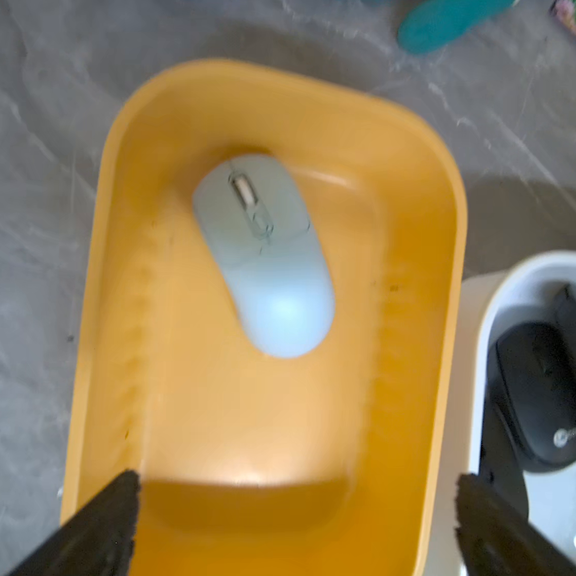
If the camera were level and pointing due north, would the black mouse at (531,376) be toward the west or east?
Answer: east
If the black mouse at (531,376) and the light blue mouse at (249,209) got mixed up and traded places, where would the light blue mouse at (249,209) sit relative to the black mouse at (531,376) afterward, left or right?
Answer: right
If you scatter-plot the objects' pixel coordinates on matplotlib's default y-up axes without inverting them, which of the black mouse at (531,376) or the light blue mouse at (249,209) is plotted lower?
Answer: the light blue mouse
